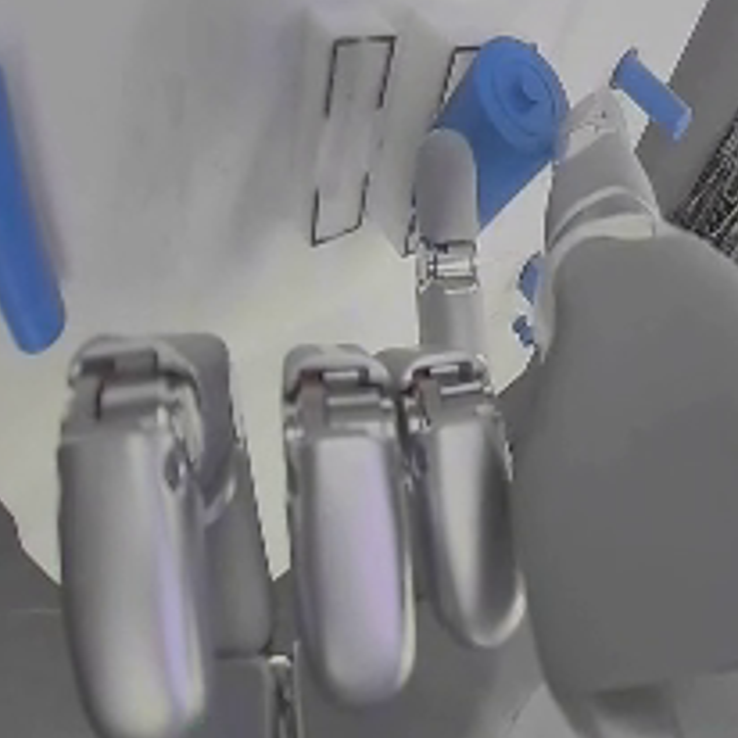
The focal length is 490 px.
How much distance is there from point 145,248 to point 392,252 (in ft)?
0.331

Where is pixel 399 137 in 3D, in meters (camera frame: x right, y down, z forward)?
(0.007, -0.058, 0.146)

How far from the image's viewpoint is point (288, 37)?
0.111m

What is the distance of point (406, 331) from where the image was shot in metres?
0.246

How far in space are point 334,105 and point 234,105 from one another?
0.026 m

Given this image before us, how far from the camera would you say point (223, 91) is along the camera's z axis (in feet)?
0.367

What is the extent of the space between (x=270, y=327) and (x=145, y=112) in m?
0.085

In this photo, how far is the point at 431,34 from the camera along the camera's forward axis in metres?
0.133

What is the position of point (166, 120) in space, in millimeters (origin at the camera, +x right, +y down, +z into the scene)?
(-50, -44, 108)

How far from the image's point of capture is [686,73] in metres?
0.277

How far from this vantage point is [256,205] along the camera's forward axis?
0.465 ft

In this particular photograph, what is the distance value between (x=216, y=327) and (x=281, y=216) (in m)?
0.037

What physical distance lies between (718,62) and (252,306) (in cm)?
41.3

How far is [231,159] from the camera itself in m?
0.126

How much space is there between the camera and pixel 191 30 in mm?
97

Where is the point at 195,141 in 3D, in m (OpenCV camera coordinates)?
(-0.046, -0.043, 0.116)

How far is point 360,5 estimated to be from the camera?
0.377ft
